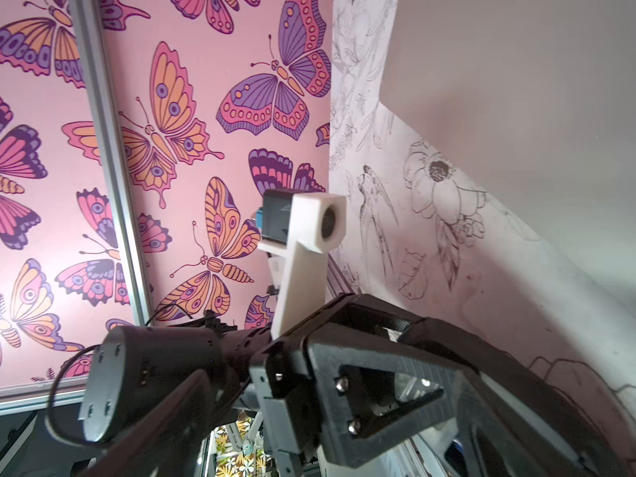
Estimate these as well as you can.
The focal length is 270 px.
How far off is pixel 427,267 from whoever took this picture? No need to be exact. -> 9 inches.
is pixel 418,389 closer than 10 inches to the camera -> Yes.
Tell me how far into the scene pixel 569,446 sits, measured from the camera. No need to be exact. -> 4 inches.
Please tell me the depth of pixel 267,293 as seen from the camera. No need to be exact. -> 26 inches.
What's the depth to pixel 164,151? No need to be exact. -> 21 inches.
